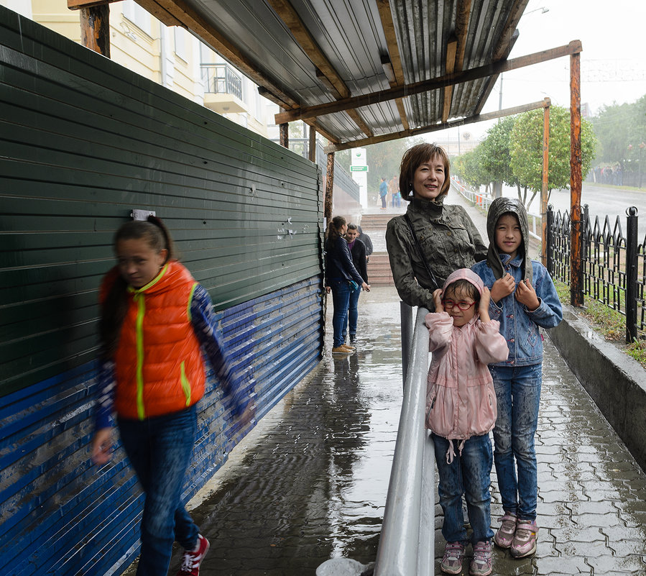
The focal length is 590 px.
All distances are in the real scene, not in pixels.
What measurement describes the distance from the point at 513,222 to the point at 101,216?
209cm

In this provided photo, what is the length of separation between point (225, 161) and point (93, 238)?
2120 millimetres

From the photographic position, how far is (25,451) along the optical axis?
2.33 metres

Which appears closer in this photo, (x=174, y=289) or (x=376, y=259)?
(x=174, y=289)

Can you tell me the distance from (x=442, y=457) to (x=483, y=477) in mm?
226

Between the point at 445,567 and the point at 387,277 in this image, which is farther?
the point at 387,277

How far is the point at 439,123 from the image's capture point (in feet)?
34.3

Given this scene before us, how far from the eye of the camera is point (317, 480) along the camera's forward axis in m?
4.40

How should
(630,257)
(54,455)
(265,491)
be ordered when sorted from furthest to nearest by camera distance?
(630,257)
(265,491)
(54,455)

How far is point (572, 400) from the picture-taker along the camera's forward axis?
5.89 meters

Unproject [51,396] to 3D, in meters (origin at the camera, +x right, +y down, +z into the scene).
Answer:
(-1.16, 0.46, 2.51)

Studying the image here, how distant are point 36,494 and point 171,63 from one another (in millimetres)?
13493

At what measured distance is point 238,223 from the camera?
16.6ft

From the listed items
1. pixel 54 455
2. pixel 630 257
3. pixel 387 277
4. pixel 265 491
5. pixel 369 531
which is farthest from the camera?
pixel 387 277

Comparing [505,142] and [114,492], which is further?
[505,142]

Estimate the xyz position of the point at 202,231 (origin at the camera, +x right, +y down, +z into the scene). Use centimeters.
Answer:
(-87, -41, 424)

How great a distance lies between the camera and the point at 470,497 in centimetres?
301

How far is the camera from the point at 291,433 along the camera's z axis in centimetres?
549

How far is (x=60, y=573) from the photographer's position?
2535 millimetres

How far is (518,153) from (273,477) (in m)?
28.6

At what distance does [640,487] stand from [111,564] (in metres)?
3.32

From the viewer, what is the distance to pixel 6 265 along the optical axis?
2.21 meters

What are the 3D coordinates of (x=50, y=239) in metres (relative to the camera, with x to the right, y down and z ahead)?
(-1.15, -0.21, 2.47)
